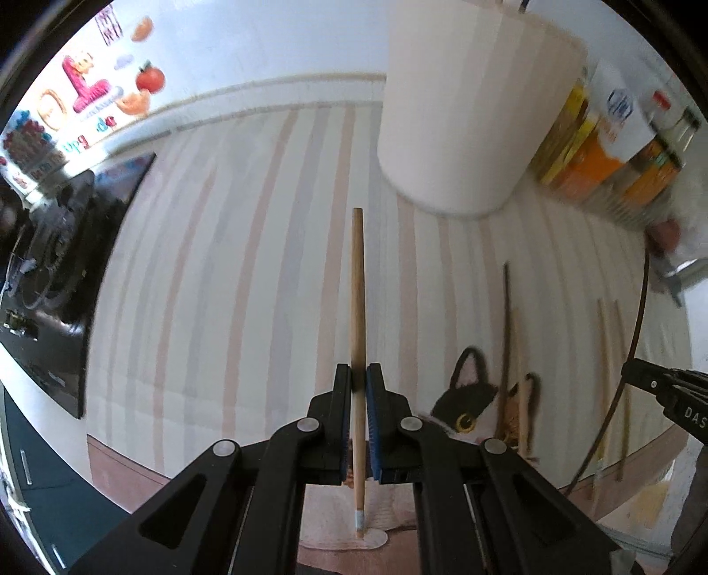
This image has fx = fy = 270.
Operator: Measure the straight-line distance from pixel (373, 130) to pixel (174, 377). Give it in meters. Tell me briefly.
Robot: Pixel (174, 377) lies at a distance from pixel (373, 130) of about 0.349 m.
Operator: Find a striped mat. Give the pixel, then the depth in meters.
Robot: (213, 283), 0.229 m
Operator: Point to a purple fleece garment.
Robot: I don't see any purple fleece garment in this image.
